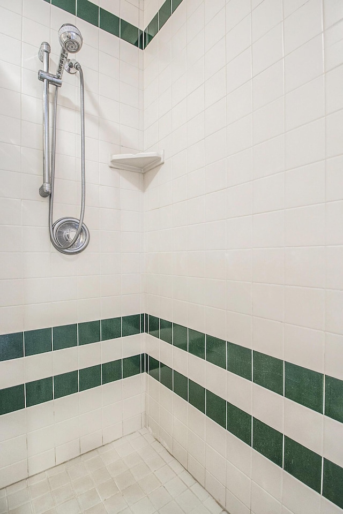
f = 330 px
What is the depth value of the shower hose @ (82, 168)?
45.9 in
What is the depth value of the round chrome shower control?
47.4 in
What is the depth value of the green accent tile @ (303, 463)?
31.8 in
